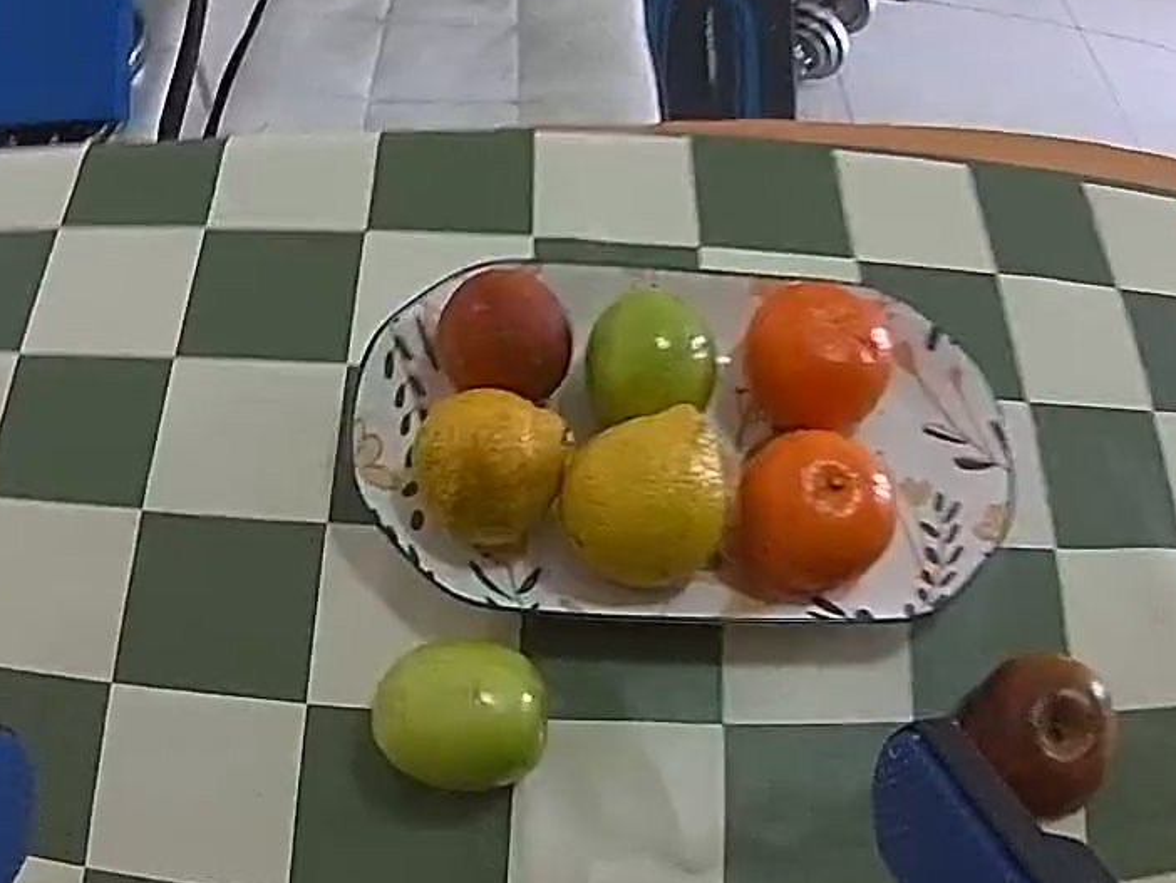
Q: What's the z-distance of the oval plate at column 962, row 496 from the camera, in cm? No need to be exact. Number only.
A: 40
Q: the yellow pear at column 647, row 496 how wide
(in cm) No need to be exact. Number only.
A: 6
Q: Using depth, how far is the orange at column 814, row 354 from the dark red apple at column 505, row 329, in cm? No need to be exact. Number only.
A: 12
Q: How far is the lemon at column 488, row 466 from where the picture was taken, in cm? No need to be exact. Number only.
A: 36
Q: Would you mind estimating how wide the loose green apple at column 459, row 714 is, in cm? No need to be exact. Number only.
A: 6
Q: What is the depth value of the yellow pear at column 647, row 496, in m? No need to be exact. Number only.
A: 0.35
